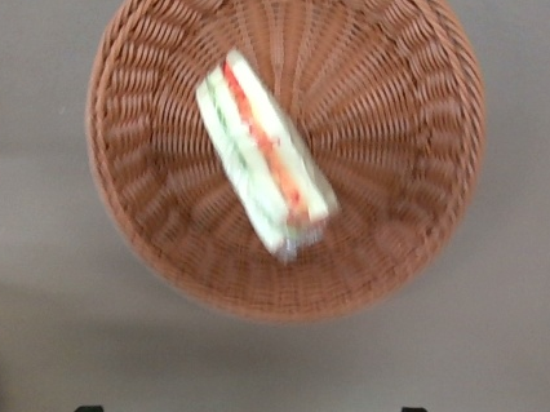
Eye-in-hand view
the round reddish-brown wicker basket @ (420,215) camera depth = 40.8 centimetres
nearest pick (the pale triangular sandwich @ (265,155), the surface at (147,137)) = the pale triangular sandwich @ (265,155)
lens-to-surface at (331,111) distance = 40.9 centimetres
